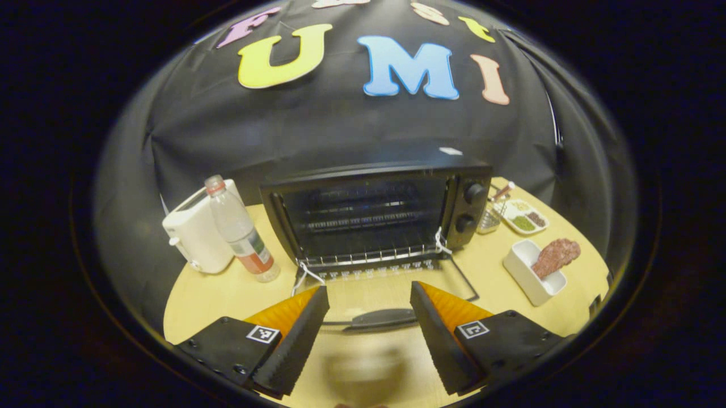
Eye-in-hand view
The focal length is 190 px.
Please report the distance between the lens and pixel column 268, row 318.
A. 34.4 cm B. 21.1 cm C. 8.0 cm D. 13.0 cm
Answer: C
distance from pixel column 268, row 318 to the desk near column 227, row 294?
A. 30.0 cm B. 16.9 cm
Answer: A
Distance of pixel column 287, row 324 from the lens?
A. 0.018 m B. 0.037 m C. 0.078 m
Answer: C
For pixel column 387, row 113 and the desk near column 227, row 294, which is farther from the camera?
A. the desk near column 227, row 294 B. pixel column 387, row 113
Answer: B
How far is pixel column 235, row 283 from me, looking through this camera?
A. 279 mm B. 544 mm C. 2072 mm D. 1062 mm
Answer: A
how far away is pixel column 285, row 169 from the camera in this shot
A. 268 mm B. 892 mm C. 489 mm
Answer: A
